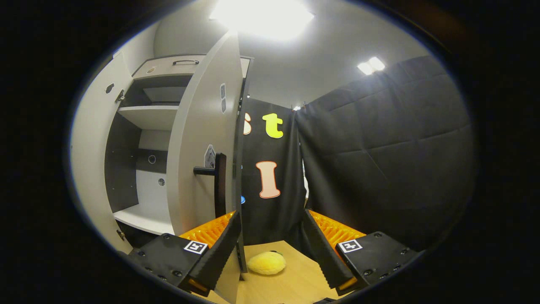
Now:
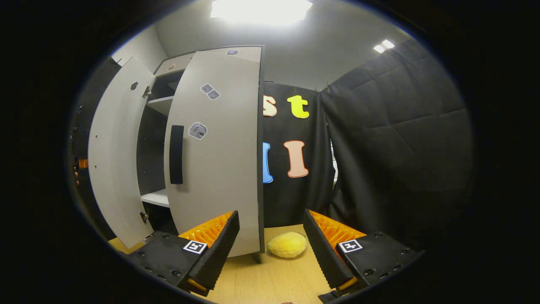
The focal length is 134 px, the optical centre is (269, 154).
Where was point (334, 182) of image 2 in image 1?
[304, 203]
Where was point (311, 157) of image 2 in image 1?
[283, 178]
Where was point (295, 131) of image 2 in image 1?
[268, 151]
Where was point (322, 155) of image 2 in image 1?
[294, 176]
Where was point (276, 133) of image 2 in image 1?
[248, 152]
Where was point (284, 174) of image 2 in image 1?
[255, 195]
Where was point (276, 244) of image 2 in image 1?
[256, 263]
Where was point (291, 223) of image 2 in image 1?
[266, 242]
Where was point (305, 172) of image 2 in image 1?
[277, 193]
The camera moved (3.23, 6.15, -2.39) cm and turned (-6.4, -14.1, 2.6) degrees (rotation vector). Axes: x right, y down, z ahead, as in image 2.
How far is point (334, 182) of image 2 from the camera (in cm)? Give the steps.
Same point in image 1: (304, 203)
Lens distortion: too large to triangulate
Estimated depth ≈ 99.2 cm
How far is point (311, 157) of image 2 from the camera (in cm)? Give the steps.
Same point in image 1: (283, 178)
Lens distortion: small
Corrected for the turn = (283, 178) rotated by (6.4, 14.1, -2.6) degrees = (318, 162)
Parallax in x = 318 - 311 = 7 px, too small to triangulate
Estimated depth ≈ 101.3 cm
